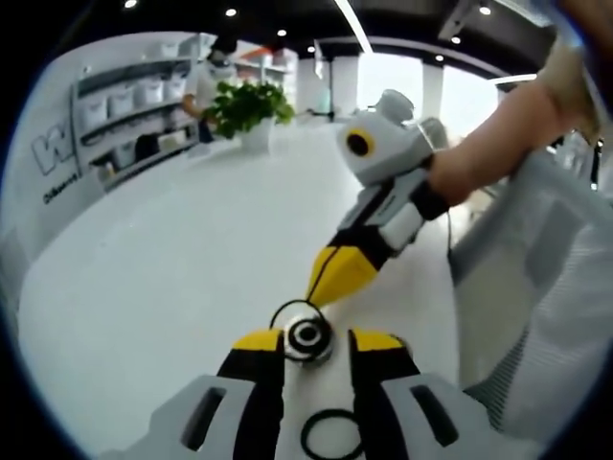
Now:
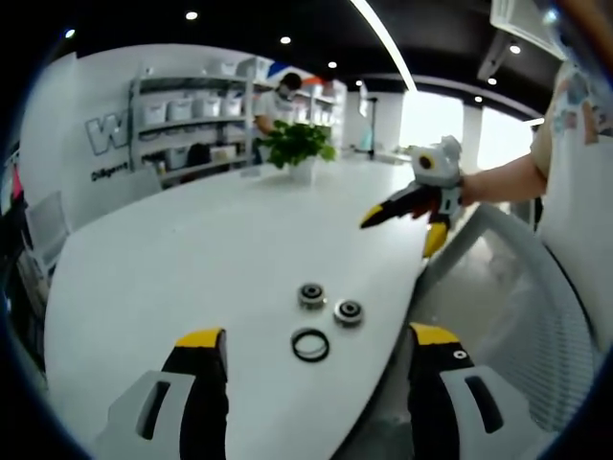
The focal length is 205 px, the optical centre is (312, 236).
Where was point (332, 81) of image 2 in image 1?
[282, 50]
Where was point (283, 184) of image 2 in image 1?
[236, 157]
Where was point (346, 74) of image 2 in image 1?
[297, 41]
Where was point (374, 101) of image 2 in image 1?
[330, 61]
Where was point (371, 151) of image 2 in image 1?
[330, 113]
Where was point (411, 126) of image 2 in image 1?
[369, 88]
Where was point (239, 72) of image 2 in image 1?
[182, 51]
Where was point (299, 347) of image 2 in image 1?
[312, 439]
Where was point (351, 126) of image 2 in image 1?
[306, 91]
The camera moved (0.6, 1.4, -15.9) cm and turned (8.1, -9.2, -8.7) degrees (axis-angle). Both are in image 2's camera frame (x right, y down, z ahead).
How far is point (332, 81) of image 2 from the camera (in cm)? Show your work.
In image 1: (282, 50)
Lens distortion: too large to triangulate
Estimated depth ≈ 351.6 cm
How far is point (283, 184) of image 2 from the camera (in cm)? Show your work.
In image 1: (236, 157)
Lens distortion: too large to triangulate
Estimated depth ≈ 90.6 cm
